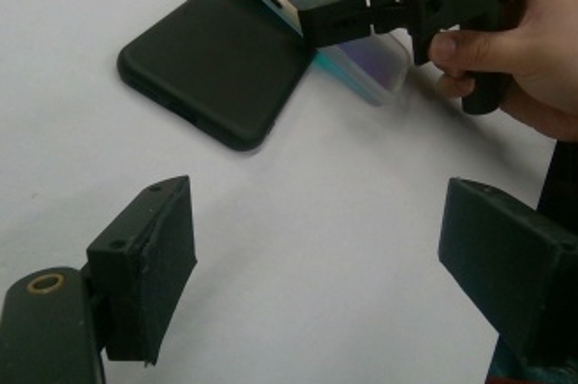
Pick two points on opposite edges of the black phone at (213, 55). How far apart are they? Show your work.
Real span ≈ 7.7 cm
Opposite edges: (158, 21), (287, 101)
Apparent span = √((287 − 158)² + (101 − 21)²) = 152 px
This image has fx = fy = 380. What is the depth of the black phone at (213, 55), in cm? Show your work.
Depth = focal length × real span / apparent span = 380 × 7.7 / 152 = 19.2 cm
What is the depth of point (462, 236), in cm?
9.4
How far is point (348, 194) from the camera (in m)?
0.20
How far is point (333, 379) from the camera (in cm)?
14.8
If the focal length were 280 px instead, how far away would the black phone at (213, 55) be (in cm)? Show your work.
Depth = focal length × real span / apparent span = 280 × 7.7 / 152 = 14.2 cm
